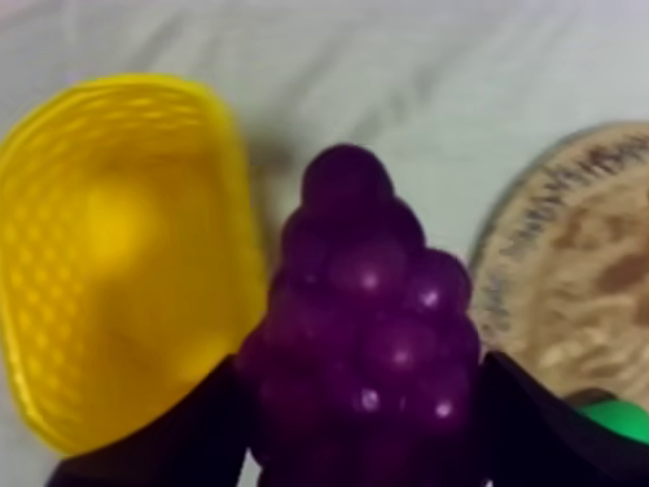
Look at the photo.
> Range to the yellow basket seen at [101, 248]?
I'd say 37.8 centimetres.
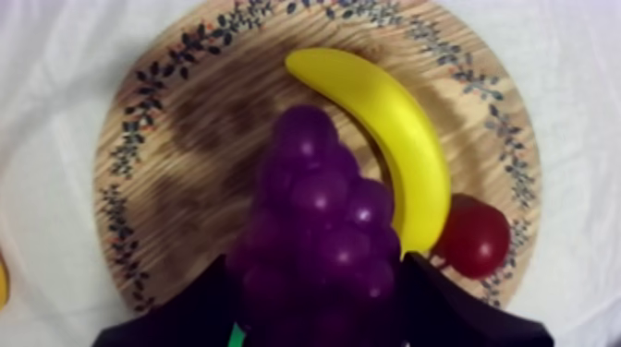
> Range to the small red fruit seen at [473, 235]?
I'd say 20.5 centimetres.
